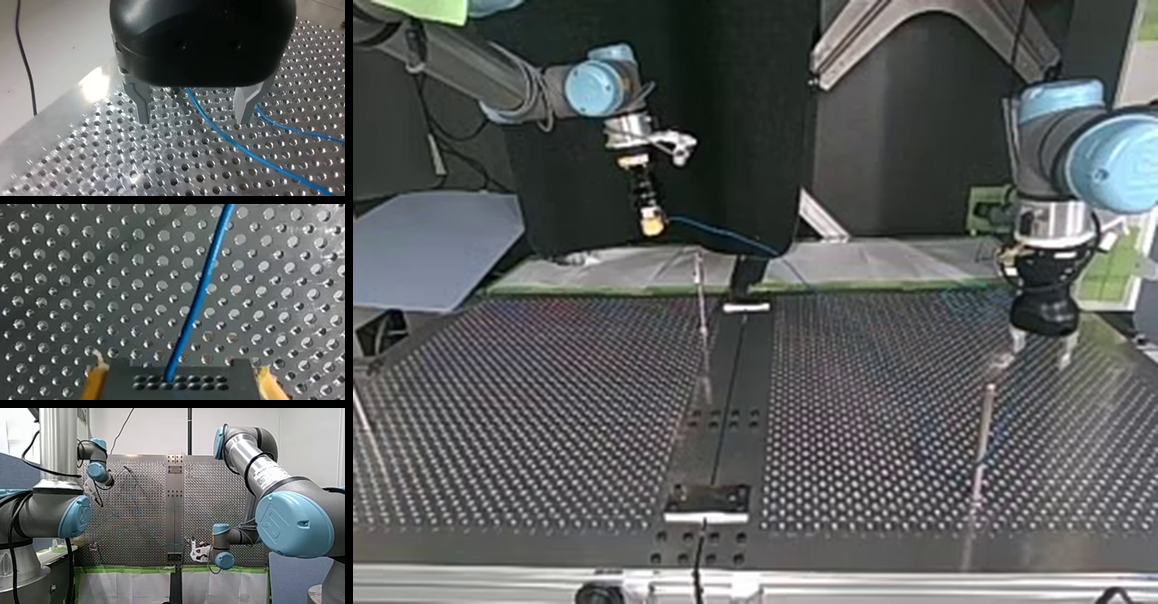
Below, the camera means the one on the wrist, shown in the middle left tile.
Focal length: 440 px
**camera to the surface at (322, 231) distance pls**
0.336 meters

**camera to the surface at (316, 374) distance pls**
0.364 meters

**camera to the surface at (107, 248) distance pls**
0.352 meters

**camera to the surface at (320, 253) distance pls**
0.340 meters

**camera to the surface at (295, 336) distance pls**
0.356 meters

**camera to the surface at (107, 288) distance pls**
0.360 meters

